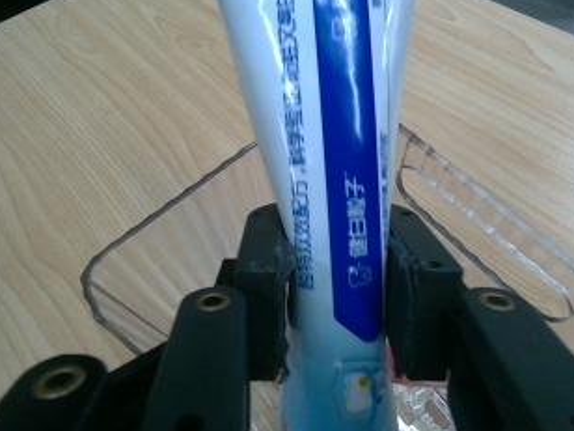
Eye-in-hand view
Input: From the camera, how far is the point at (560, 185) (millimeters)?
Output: about 228 millimeters
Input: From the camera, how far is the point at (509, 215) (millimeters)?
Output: about 221 millimeters
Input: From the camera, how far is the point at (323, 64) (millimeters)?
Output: about 75 millimeters
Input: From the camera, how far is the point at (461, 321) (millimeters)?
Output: about 69 millimeters
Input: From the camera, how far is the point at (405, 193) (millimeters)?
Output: about 234 millimeters
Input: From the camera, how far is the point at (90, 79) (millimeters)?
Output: about 311 millimeters
